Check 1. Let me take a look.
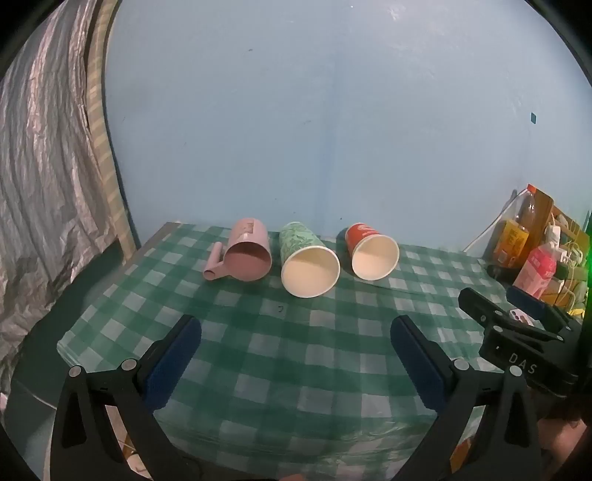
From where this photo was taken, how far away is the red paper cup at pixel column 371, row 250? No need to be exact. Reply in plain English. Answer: Looks like 0.41 m.
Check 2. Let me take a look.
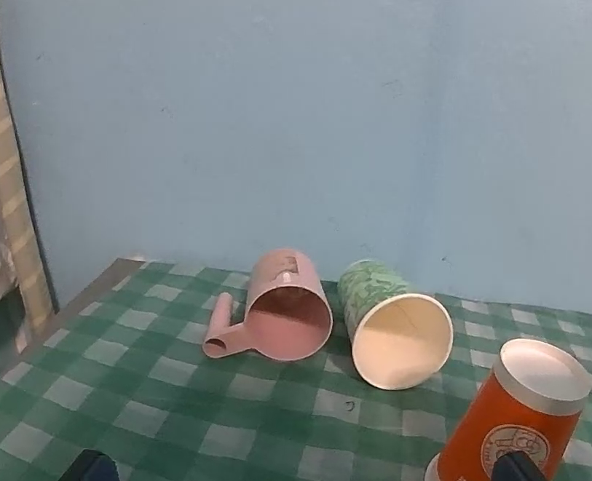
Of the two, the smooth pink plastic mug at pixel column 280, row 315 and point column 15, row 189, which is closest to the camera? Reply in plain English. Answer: The smooth pink plastic mug at pixel column 280, row 315 is in front.
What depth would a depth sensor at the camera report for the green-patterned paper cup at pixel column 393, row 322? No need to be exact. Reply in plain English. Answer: Depth: 0.39 m.
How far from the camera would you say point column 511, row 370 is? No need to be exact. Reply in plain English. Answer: It's roughly 0.21 m from the lens.
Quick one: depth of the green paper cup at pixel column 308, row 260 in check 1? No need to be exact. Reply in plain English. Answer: It's about 0.37 m away.
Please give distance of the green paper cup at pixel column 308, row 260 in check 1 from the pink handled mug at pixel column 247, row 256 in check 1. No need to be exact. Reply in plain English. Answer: The distance is about 0.10 m.
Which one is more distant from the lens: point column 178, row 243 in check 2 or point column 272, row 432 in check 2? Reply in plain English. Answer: The more distant is point column 178, row 243 in check 2.
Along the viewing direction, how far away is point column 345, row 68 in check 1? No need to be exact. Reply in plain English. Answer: Maybe 0.32 m.
